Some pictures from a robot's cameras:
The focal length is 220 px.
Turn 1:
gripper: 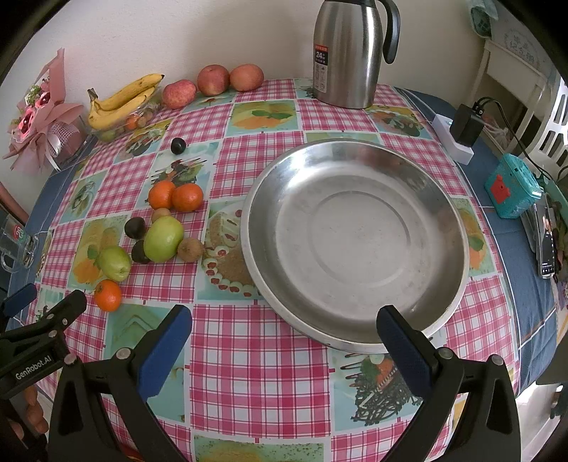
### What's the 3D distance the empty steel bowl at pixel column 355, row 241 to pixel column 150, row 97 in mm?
518 millimeters.

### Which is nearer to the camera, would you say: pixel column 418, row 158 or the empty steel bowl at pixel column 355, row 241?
The empty steel bowl at pixel column 355, row 241.

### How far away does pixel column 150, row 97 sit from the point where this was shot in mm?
342 millimeters.

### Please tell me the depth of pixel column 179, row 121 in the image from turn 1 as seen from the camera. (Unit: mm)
347 millimeters.

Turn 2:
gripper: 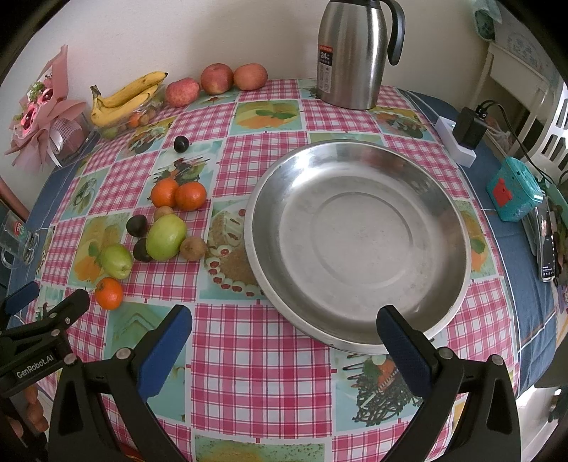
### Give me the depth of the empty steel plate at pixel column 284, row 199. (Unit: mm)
232 millimeters.

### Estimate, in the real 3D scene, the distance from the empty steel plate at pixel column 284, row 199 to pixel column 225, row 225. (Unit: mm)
69 millimeters.

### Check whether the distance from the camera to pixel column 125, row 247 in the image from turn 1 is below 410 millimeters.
Yes.

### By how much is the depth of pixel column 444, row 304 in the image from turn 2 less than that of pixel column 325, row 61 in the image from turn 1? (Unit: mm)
115 millimeters.

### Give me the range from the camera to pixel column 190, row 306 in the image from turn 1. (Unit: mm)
191 millimeters.

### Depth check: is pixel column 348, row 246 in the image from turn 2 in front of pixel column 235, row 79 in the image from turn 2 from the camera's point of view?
Yes.

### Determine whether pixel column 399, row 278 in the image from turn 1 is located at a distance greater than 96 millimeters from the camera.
Yes.

